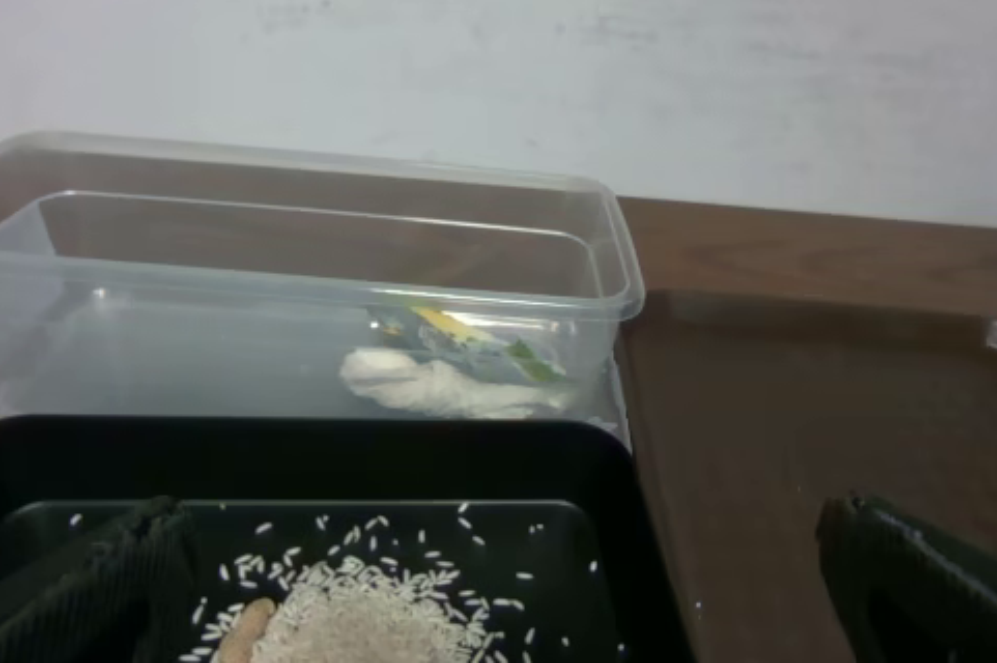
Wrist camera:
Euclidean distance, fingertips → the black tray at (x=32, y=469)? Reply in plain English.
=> Distance from the fingertips to the black tray at (x=32, y=469): 27.0 cm.
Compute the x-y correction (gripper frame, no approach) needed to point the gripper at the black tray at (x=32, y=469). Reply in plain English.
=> It's 19.6 cm to the left and 11.6 cm down in the gripper's frame.
